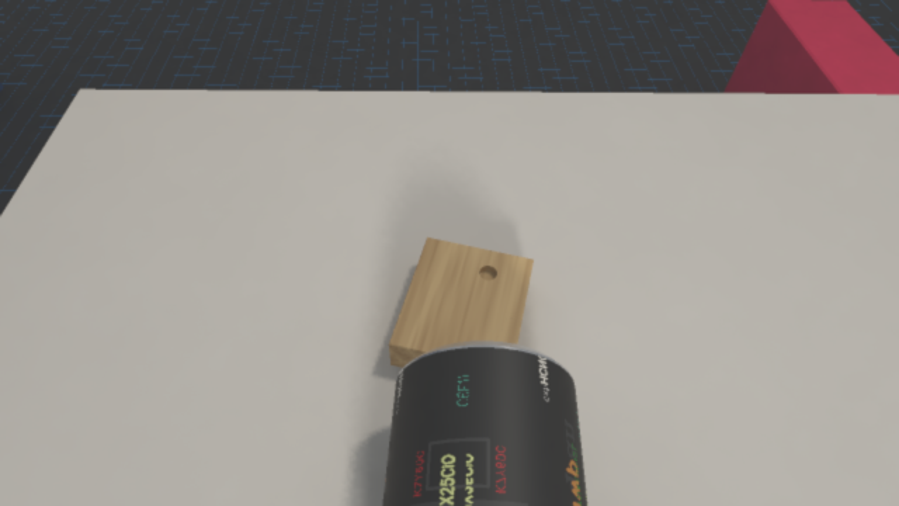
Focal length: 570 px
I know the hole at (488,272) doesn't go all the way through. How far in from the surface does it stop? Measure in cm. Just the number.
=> 0.4
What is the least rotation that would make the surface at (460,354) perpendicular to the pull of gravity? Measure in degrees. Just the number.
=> 19
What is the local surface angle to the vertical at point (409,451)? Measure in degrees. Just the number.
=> 41
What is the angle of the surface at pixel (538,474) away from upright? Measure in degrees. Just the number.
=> 67
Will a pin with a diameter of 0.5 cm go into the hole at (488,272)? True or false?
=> True
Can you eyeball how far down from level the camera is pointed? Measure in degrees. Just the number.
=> 51
